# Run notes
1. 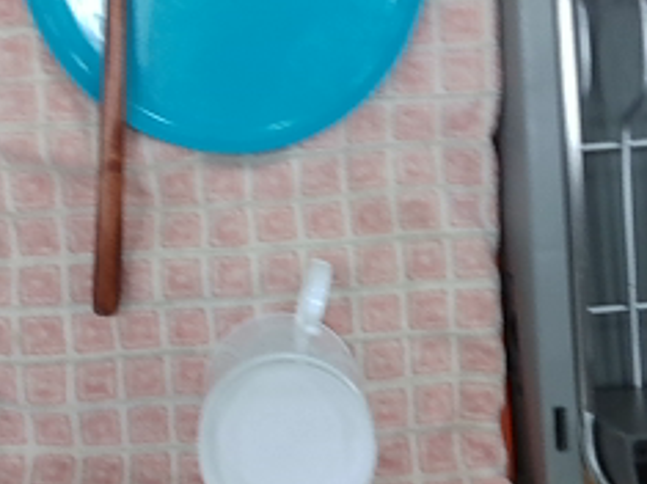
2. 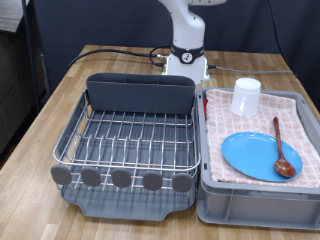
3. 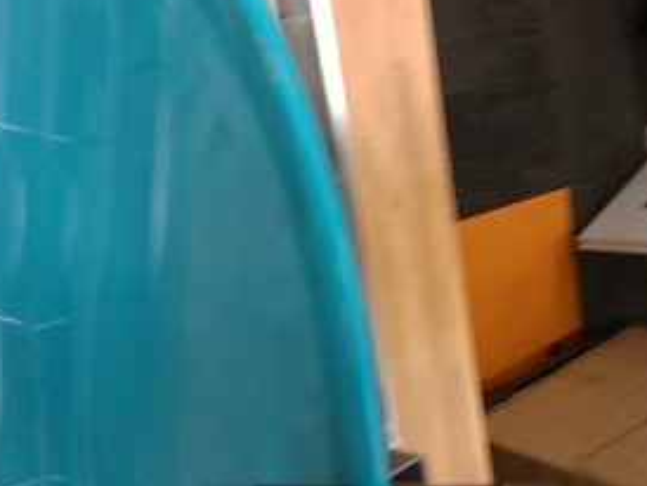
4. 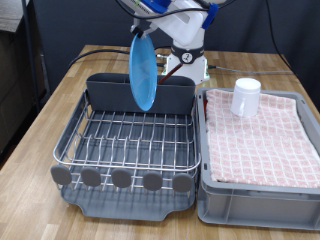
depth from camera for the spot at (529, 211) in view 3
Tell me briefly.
Estimated at 63.2 inches.
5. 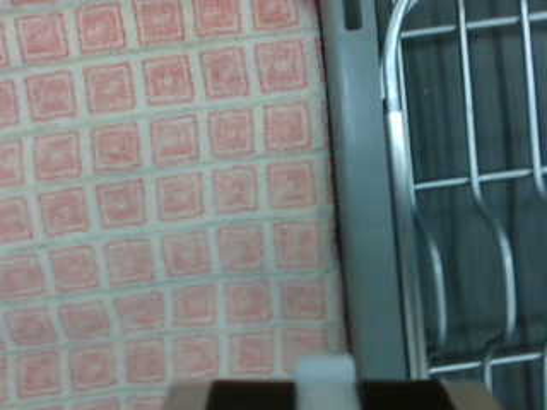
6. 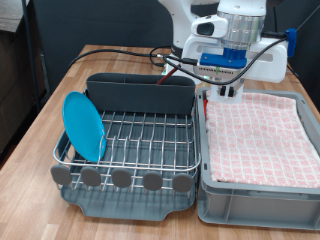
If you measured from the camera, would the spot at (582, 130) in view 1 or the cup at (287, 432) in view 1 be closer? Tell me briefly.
Closer: the cup at (287, 432) in view 1
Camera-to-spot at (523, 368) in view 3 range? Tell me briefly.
Roughly 63.7 inches from the viewpoint.
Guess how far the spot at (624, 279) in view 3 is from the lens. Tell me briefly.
Approximately 70.8 inches.
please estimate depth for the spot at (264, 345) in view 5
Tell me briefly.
Roughly 8.4 inches.
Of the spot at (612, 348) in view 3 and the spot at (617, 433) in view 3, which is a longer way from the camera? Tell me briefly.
The spot at (612, 348) in view 3 is more distant.
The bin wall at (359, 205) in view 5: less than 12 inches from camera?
Yes
